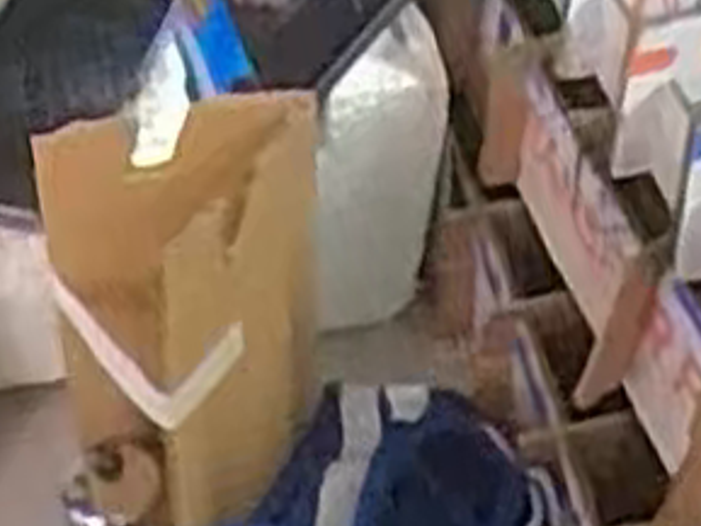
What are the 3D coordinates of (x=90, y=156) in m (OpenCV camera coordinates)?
(-0.103, -0.042, 0.719)

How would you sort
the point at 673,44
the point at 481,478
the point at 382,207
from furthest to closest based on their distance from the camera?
the point at 382,207 → the point at 481,478 → the point at 673,44

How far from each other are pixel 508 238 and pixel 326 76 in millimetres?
120

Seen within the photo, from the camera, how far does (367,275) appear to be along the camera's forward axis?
880 millimetres

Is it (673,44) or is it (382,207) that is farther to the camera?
(382,207)

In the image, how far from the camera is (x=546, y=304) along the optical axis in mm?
809

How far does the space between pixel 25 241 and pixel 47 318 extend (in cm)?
6.4

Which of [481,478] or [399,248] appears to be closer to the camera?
[481,478]

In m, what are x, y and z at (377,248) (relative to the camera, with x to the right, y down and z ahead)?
(0.013, -0.007, 0.868)

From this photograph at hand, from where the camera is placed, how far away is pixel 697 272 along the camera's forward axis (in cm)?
67.4

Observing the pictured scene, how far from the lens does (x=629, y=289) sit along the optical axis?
2.359 feet

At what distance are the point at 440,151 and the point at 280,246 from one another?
0.142 metres

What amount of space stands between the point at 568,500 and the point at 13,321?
0.270 metres

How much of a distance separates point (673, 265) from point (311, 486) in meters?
0.192

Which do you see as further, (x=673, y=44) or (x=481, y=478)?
(x=481, y=478)

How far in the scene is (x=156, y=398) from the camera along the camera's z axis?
70.3 cm

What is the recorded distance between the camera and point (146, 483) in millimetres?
803

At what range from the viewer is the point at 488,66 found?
0.843 metres

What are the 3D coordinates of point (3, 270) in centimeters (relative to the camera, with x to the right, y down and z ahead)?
(-15.5, 0.4, 80.7)

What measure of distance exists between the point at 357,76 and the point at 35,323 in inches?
7.42

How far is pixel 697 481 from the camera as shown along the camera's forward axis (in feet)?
2.251

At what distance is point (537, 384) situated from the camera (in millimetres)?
795

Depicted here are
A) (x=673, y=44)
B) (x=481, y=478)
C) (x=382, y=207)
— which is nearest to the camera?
(x=673, y=44)
